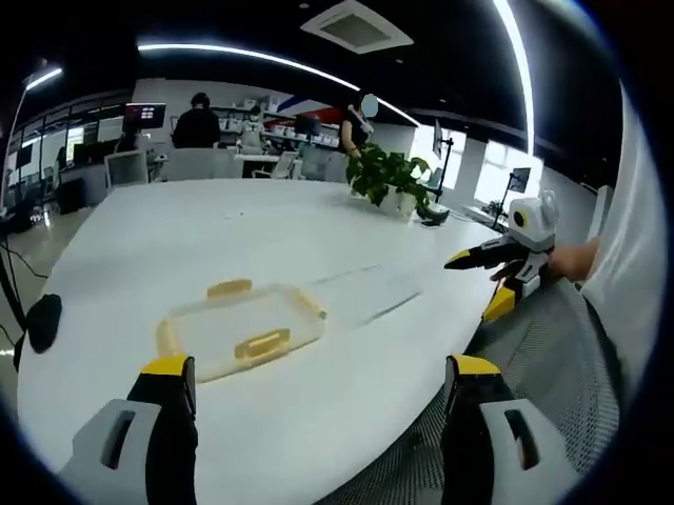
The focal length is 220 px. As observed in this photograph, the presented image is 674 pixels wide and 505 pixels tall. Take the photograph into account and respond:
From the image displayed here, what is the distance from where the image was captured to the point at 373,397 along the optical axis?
18.8 centimetres

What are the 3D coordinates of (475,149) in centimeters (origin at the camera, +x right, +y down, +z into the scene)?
(354.3, -258.7, 420.3)

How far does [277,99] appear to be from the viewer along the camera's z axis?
4.404m

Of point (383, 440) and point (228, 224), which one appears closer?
point (383, 440)

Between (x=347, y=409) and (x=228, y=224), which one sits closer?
(x=347, y=409)

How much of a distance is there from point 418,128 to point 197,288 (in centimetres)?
652.8

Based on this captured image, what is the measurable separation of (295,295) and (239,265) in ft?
0.384

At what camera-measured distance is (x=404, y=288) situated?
39.2 centimetres

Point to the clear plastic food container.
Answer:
(239, 330)

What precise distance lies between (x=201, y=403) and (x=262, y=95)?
5886mm

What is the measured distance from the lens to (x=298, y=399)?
0.173 meters

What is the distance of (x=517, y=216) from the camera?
23.1 cm

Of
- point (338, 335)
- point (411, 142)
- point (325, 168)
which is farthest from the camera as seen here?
point (411, 142)

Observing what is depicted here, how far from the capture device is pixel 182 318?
22.1 cm

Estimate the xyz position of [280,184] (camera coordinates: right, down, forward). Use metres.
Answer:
(-0.260, -0.361, 1.087)

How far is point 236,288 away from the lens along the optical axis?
0.869 feet

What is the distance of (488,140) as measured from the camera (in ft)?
12.837

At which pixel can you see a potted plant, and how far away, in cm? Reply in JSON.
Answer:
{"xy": [388, 178], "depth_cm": 81.2}

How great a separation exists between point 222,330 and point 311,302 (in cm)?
12.5

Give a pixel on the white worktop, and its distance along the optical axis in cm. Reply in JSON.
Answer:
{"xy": [348, 242], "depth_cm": 54.3}
